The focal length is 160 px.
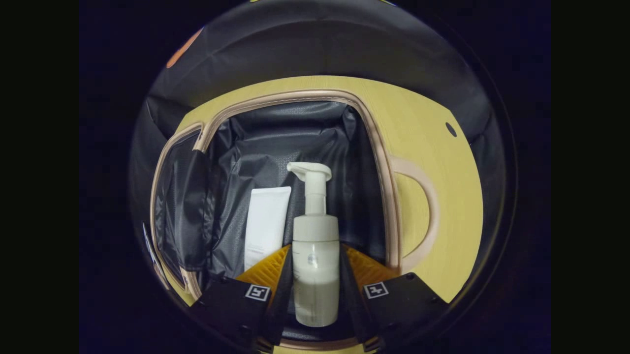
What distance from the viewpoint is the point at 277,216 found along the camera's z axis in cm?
19.7

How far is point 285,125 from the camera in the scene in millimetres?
236

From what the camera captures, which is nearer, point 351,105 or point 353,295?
point 353,295

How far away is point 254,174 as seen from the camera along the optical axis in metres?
0.229

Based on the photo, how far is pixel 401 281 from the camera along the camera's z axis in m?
0.062

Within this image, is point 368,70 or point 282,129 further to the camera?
point 368,70

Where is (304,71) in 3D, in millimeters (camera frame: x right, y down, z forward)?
(-35, -340, 328)

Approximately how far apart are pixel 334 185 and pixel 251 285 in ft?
0.562

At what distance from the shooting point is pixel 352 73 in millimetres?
324

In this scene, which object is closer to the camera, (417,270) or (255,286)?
(255,286)

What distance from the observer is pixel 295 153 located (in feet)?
0.780

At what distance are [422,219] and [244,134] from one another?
1.103 feet

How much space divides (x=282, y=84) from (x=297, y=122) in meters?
0.231

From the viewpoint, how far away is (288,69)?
0.319 meters

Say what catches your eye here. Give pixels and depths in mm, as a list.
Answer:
- tabletop (443, 196): 213 mm
- pump bottle (315, 255): 109 mm

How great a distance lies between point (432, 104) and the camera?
0.311 meters

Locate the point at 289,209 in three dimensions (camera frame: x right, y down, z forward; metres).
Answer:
(-0.038, 0.044, 0.204)

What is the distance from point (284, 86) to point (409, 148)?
353 mm
